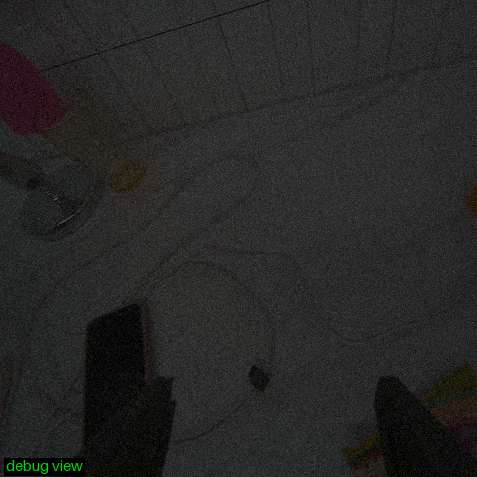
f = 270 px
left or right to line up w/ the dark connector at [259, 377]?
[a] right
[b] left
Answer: [b]
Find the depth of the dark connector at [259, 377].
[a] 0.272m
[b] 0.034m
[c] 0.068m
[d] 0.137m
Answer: [a]
